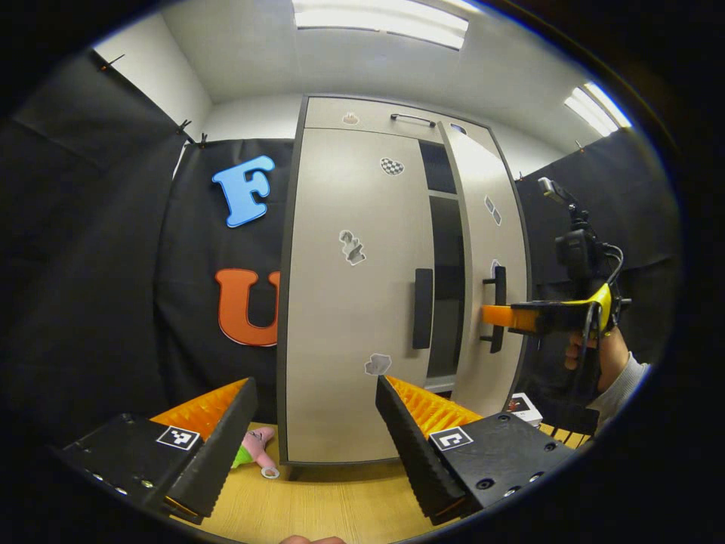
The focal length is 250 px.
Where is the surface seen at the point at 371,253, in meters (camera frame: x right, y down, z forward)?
(0.014, -0.033, 0.381)

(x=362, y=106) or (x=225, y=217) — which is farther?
(x=225, y=217)

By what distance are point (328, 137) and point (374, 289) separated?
0.337 meters

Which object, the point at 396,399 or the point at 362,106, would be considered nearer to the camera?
the point at 396,399

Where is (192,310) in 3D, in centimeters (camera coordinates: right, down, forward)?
(-60.6, 16.1, 70.6)

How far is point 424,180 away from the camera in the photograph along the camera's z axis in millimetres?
420

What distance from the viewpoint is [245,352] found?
75.3cm

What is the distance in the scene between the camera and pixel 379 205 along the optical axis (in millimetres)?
394

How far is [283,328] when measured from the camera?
34.0 cm

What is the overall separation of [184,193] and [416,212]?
0.881 m

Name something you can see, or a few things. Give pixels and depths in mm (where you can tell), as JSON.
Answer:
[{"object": "shoe cabinet", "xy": [357, 302], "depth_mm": 369}, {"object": "wooden tabletop", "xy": [326, 506]}]

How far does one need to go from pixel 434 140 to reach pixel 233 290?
81.0cm

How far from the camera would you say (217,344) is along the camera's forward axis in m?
0.727

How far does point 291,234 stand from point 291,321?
0.152 meters

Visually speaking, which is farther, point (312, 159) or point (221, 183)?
point (221, 183)

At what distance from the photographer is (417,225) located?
15.84 inches

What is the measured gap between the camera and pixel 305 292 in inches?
13.93

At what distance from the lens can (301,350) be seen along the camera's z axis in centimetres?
34.3
